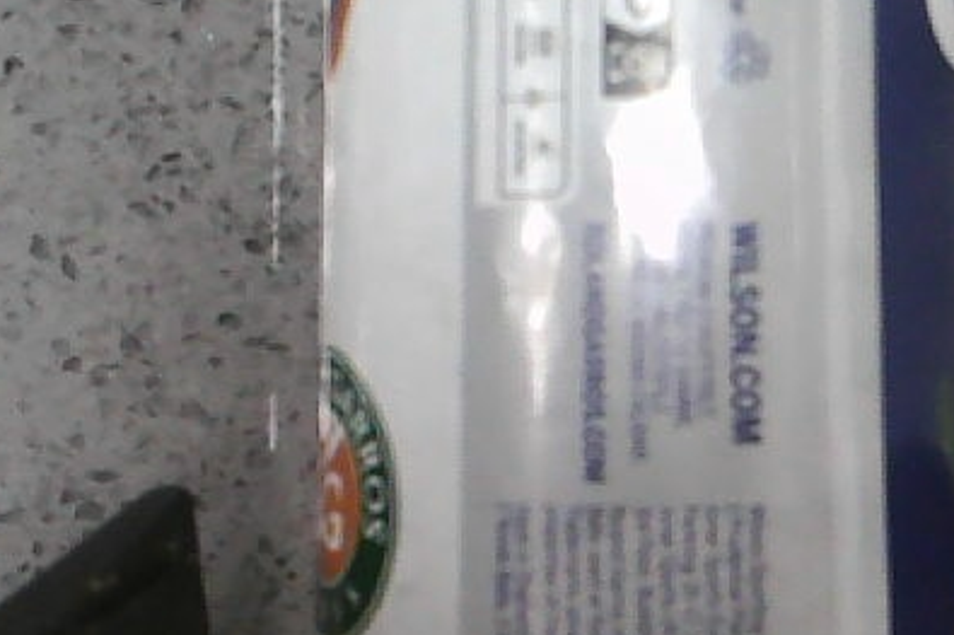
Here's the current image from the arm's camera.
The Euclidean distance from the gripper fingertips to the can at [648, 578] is 40 millimetres.
